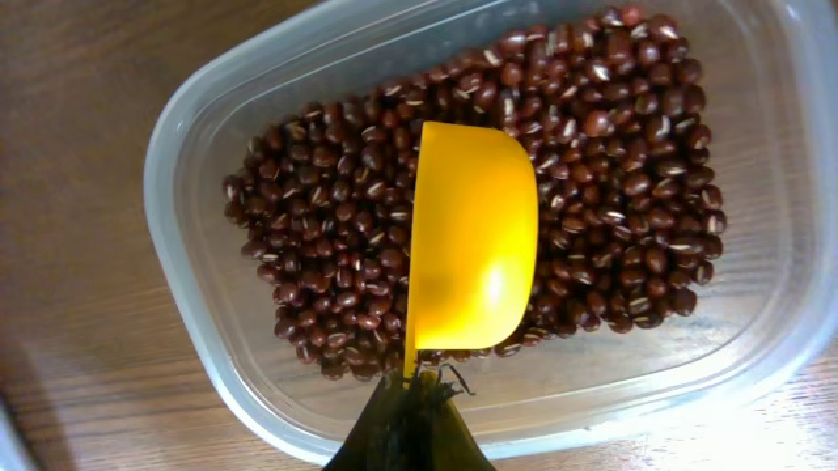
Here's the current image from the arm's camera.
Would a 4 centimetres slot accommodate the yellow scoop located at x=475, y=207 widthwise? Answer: yes
